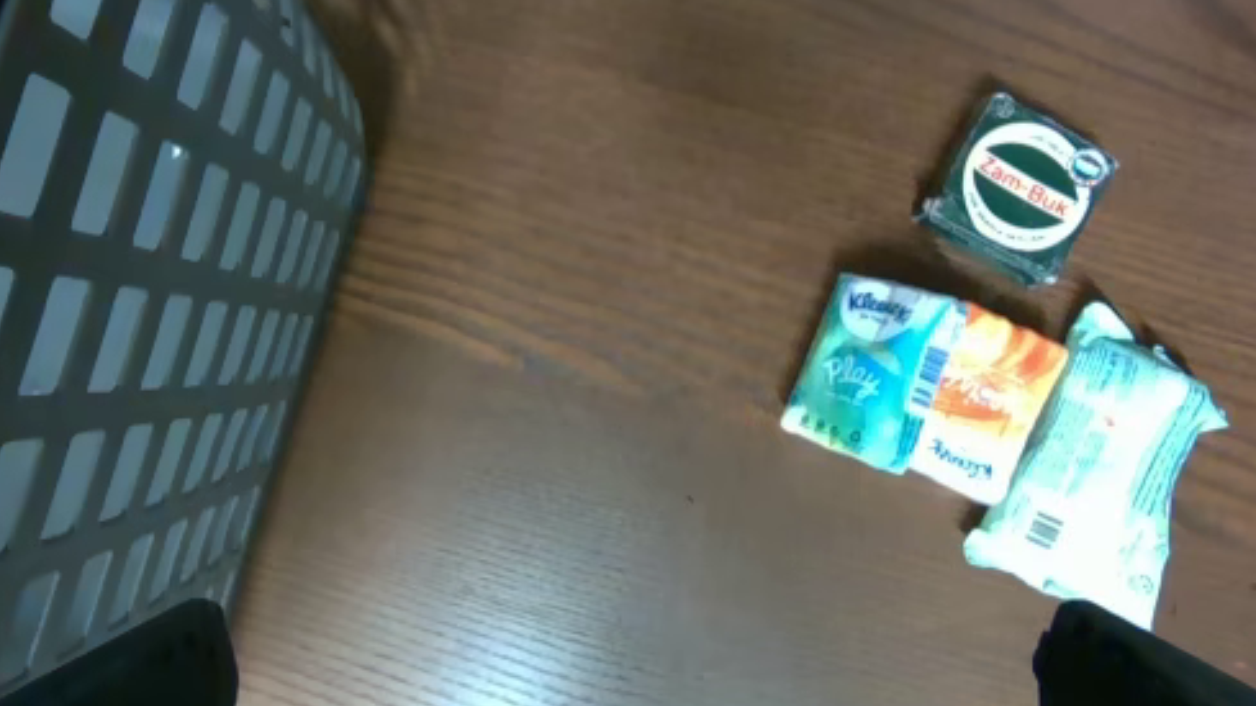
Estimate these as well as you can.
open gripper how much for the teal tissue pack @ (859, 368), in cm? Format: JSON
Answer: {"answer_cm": 5.3}
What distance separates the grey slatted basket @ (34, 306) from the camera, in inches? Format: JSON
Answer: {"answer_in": 6.7}
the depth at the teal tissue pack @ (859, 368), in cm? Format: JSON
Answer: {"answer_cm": 34.3}
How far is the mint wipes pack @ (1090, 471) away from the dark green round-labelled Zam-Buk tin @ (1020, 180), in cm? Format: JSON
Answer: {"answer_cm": 12.7}
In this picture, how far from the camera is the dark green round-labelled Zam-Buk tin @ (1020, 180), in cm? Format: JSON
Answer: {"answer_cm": 35.9}
